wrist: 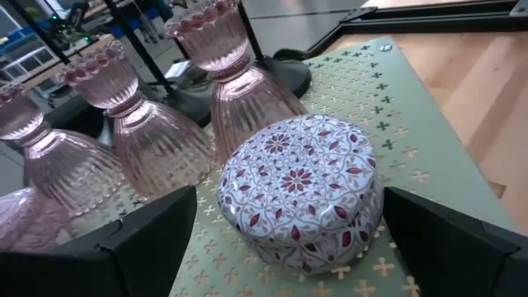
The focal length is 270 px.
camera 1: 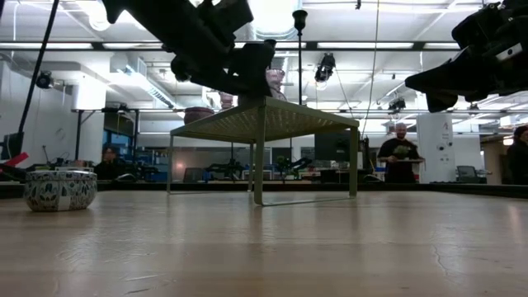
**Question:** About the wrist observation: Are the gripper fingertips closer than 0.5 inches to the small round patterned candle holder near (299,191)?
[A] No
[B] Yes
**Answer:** [A]

